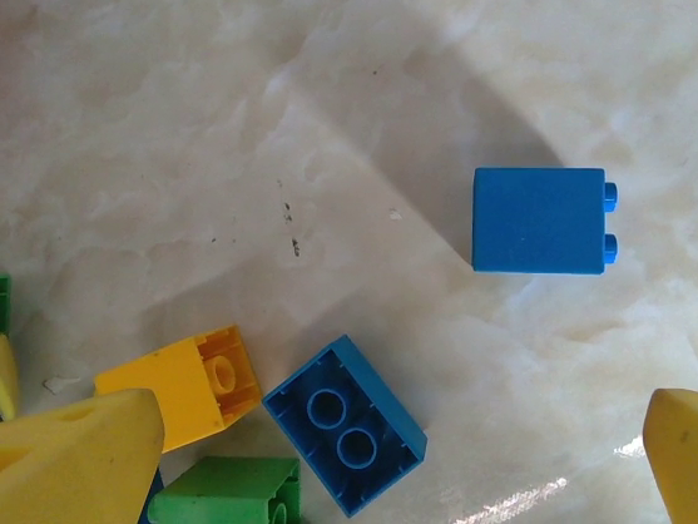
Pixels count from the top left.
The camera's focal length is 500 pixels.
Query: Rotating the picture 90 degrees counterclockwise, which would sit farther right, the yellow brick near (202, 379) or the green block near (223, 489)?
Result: the green block
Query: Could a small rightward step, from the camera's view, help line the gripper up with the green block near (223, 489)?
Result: no
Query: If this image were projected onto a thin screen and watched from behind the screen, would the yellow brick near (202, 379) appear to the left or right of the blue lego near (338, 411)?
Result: right
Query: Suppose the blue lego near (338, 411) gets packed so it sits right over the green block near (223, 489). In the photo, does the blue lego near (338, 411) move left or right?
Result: left
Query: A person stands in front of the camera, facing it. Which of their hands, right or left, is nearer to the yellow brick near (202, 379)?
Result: right
